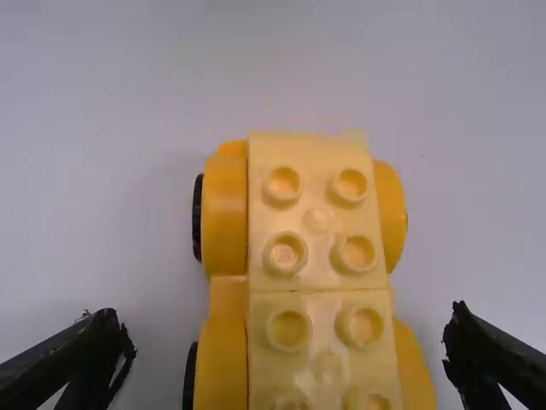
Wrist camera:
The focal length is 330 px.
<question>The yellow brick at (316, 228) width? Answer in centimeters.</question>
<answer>3 cm</answer>
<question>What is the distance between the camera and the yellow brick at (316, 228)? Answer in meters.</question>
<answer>0.08 m</answer>
